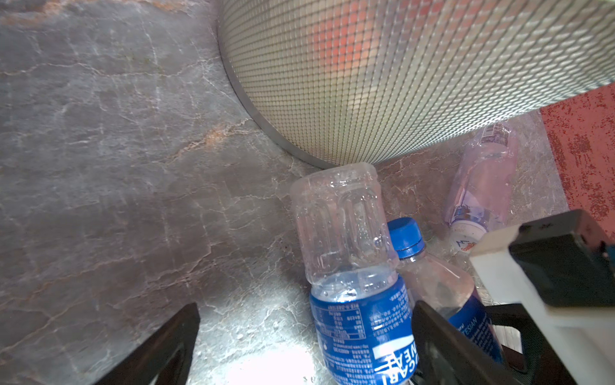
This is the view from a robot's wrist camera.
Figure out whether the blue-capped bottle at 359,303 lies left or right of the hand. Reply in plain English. It's right for the blue-capped bottle at 359,303.
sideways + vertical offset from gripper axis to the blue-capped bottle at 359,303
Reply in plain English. You'd move 32 mm right and 22 mm down.
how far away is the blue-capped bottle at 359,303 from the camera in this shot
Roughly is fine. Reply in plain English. It's about 124 mm away.
